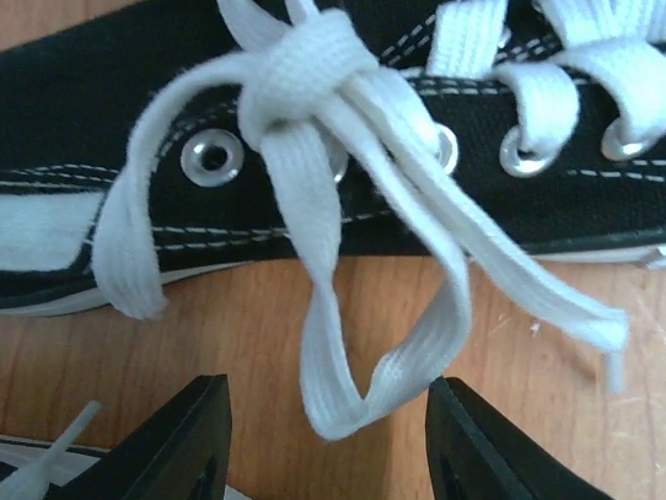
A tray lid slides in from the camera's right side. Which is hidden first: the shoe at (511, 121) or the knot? the shoe
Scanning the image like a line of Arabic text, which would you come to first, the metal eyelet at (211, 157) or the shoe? the shoe
